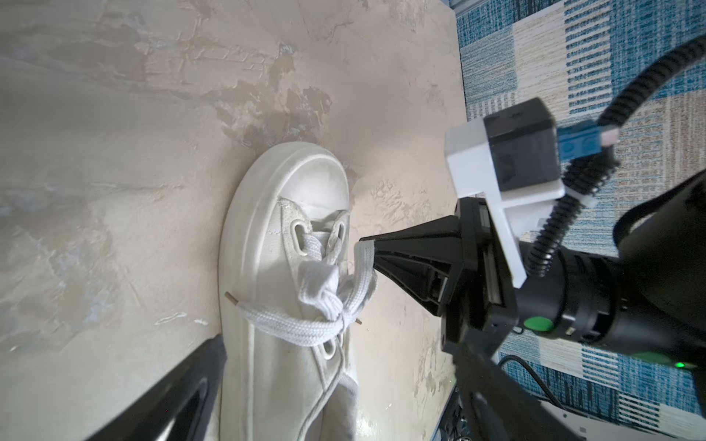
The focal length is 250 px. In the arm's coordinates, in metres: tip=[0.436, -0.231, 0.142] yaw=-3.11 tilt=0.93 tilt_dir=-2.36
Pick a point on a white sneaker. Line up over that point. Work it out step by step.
White sneaker: pixel (292, 302)
Spot straight below the gripper: (246, 315)
Offset right in the picture ~ 0.024 m
Offset up in the picture ~ 0.005 m
Picture right, in the arm's axes = (cos(yaw), sin(yaw)) = (cos(-3.11), sin(-3.11)) = (-1.000, -0.032)
Picture up, in the arm's axes = (-sin(yaw), cos(yaw)) = (0.032, -1.000)
Move = offset right * picture right + offset up * picture up = 0.024 * (-1.000, -0.032) + 0.005 * (0.032, -1.000) = (-0.024, -0.006) m
Goal = tip + move = (0.436, -0.231) + (-0.024, -0.006) = (0.412, -0.237) m
Length of the move = sqrt((-0.024)**2 + (-0.006)**2) = 0.025 m
Lined up before moving (within 0.02 m)? 0.025 >= 0.02, so no
